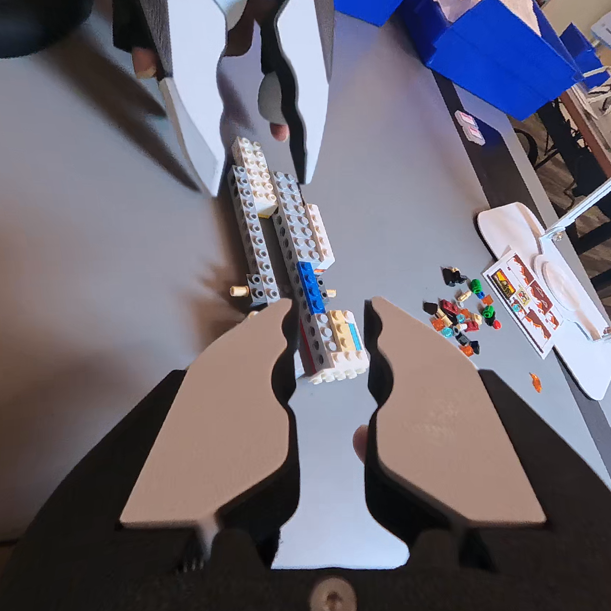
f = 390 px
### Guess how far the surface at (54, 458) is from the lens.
~0.139m

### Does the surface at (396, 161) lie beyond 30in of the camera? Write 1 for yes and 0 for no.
0

